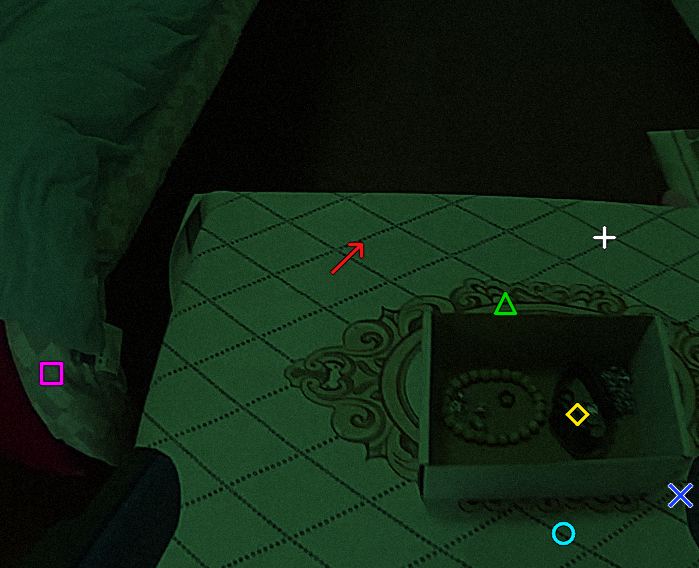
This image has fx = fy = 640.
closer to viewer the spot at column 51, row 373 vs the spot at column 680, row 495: the spot at column 680, row 495
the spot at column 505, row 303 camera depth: 54.6 cm
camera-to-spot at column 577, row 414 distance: 43.8 cm
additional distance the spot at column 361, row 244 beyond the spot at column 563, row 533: 18.7 cm
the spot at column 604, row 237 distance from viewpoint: 58.5 cm
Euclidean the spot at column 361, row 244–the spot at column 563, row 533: 31.9 cm
